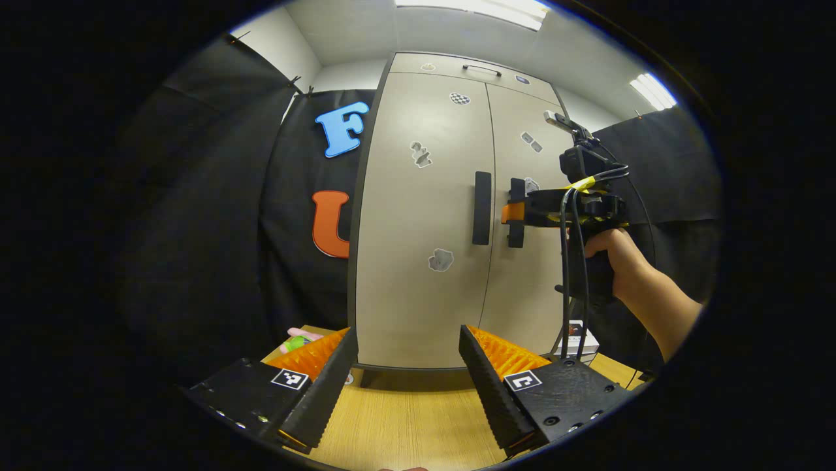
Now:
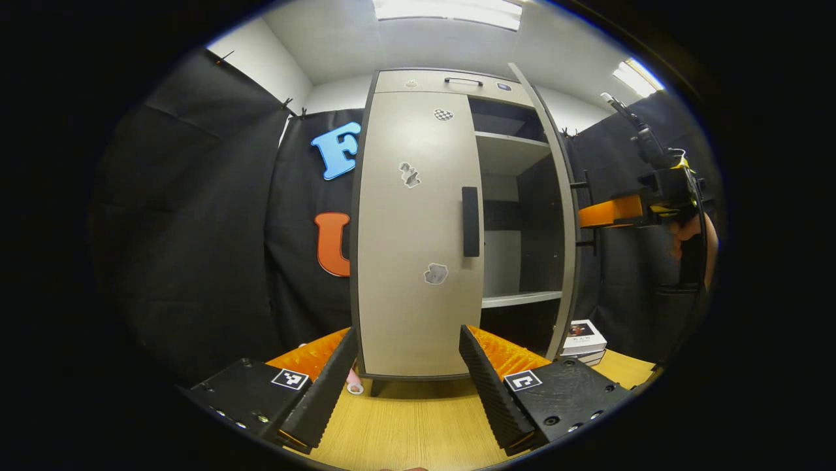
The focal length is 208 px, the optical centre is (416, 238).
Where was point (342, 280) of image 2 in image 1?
[338, 261]
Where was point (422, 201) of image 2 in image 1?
[433, 183]
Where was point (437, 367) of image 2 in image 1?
[433, 359]
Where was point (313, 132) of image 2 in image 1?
[318, 110]
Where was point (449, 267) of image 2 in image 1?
[455, 254]
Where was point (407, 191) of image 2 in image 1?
[417, 171]
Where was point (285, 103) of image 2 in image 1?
[292, 81]
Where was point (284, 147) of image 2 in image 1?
[287, 123]
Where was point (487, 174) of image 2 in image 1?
hidden
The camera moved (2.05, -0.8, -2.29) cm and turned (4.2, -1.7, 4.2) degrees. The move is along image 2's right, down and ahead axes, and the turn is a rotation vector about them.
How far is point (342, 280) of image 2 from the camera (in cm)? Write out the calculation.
Same point in image 1: (338, 261)
Lens distortion: too large to triangulate
Depth by eye ≈ 81.1 cm
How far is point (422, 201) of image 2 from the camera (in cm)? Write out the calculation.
Same point in image 1: (433, 183)
Lens distortion: too large to triangulate
Depth by eye ≈ 38.3 cm
